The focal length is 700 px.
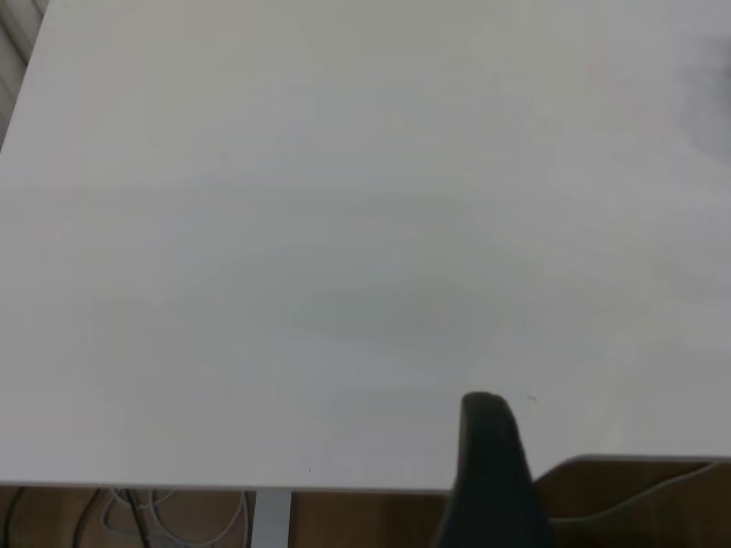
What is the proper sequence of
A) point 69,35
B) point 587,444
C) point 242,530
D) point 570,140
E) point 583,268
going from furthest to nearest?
point 242,530 → point 69,35 → point 570,140 → point 583,268 → point 587,444

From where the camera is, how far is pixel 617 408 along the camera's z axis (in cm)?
46.4

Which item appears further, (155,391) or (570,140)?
(570,140)

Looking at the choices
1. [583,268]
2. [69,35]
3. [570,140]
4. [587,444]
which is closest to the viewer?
[587,444]

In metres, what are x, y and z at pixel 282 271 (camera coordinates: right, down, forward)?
(-0.067, -0.008, 0.514)

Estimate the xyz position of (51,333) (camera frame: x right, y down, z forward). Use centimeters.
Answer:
(-22.6, 3.6, 49.7)

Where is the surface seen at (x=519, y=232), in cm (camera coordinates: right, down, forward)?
(10.9, -3.7, 52.3)

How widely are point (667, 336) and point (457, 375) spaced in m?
0.15

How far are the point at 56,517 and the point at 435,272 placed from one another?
1.14 m

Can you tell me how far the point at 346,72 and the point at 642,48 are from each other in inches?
9.85

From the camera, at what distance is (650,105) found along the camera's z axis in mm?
570

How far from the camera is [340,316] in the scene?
49.7 centimetres

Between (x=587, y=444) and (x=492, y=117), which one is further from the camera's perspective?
(x=492, y=117)

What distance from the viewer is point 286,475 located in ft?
1.48

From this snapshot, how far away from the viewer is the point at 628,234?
1.706 feet

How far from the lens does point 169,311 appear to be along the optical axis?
502 mm

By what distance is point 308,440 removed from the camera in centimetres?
46.0

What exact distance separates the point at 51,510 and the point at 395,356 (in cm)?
112.8

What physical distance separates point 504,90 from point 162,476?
1.296 feet

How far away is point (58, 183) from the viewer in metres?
0.55

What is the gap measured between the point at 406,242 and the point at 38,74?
35.1 centimetres

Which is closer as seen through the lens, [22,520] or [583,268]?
[583,268]

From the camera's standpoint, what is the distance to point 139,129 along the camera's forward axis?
0.57 metres
